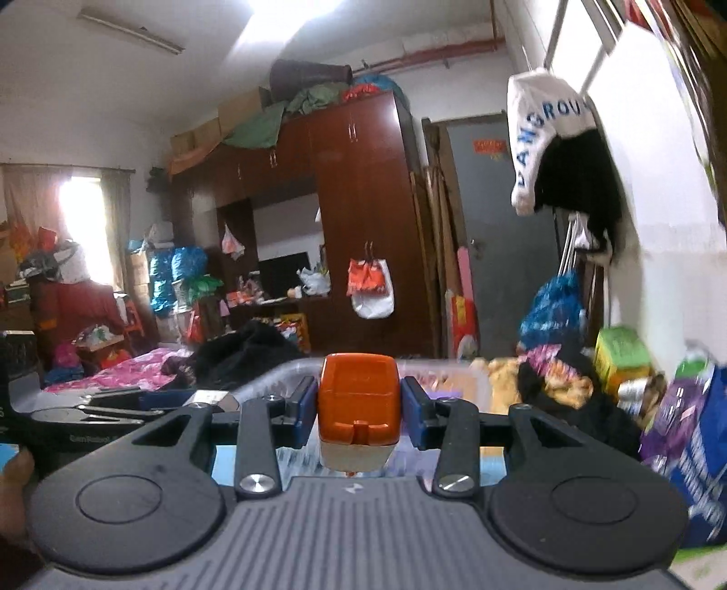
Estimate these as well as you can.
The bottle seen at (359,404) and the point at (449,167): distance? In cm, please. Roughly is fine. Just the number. 284
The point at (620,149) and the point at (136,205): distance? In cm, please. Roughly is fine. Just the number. 426
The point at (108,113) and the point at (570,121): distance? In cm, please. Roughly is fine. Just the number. 425
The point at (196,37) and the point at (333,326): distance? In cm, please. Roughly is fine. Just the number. 292
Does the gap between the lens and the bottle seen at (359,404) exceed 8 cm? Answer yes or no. yes
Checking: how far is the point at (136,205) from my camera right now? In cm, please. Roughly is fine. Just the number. 317
